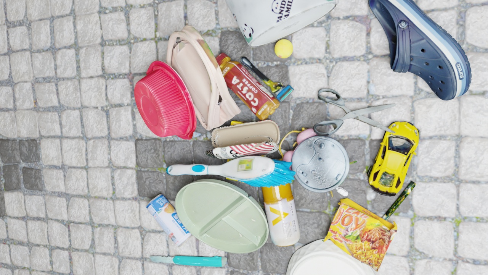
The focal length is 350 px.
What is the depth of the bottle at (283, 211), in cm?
78.3
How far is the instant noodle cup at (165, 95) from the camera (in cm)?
79.5
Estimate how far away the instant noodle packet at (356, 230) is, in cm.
73.7
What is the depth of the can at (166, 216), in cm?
88.8
